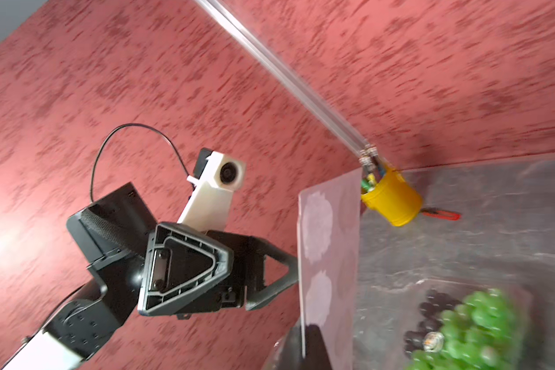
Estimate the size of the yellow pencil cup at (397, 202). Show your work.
Physical size ≈ 11.7 cm
Edge pixels: (377, 183), (413, 218)
Size in pixels = √((413 − 377)² + (218 − 183)²) = 50 px
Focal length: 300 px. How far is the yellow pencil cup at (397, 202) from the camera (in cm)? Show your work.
Distance = focal length × physical size ÷ size in pixels = 300 × 11.7 ÷ 50 = 70.2 cm
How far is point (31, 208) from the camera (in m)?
0.669
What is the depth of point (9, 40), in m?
0.674
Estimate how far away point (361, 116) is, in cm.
80.9
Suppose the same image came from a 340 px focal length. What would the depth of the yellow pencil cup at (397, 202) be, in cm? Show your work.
Distance = focal length × physical size ÷ size in pixels = 340 × 11.7 ÷ 50 = 79.6 cm
